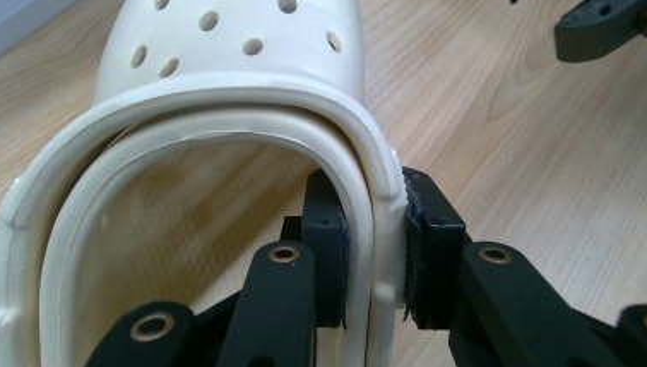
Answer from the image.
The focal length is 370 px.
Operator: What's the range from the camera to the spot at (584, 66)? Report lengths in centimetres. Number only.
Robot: 22.0
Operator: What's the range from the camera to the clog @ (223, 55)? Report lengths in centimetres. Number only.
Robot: 9.0
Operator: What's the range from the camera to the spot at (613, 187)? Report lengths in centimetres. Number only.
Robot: 19.5
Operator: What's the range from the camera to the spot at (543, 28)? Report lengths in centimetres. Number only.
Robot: 22.5
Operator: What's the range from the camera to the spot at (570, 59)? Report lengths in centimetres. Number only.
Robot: 10.9
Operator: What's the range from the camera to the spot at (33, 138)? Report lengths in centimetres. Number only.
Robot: 16.4
